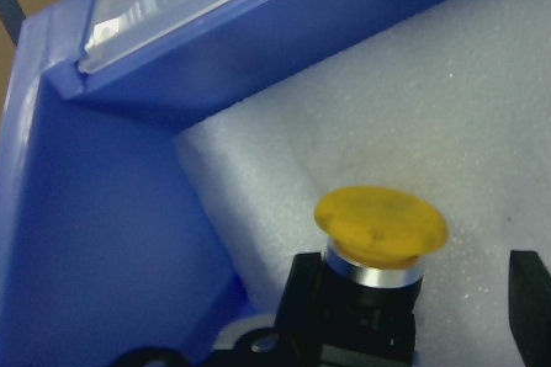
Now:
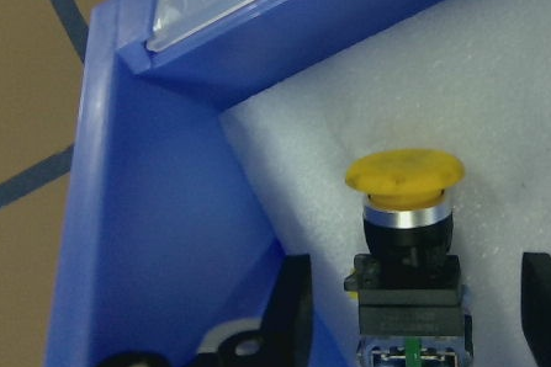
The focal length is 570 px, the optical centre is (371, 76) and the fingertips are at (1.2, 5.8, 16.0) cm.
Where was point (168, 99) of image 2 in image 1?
[106, 124]
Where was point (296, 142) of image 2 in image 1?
[257, 169]
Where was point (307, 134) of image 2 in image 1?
[270, 161]
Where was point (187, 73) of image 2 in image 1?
[129, 95]
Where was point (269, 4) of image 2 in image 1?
[220, 19]
